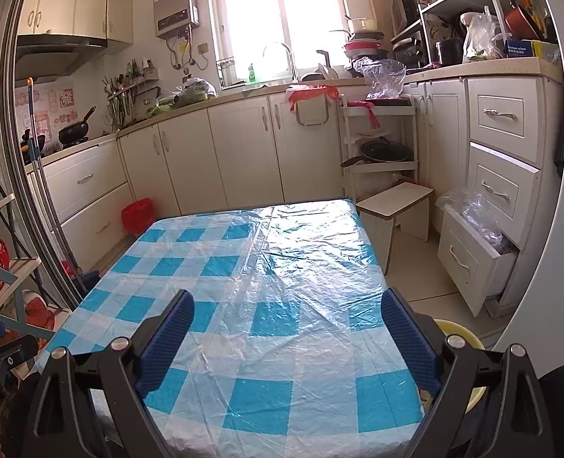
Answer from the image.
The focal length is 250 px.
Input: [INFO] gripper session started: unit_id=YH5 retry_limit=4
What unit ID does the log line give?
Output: The log line gives the unit ID as YH5.
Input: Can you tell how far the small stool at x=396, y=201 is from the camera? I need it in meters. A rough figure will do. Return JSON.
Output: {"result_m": 0.89}
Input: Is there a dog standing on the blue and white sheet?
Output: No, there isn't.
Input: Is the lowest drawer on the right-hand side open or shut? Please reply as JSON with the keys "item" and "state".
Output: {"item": "lowest right-hand drawer", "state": "open"}
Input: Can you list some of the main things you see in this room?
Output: I can see pale cabinets, a countertop, a window, a range hood, hanging utensils, a wheeled-style shelf rack, plastic bags and a checked plastic sheet.
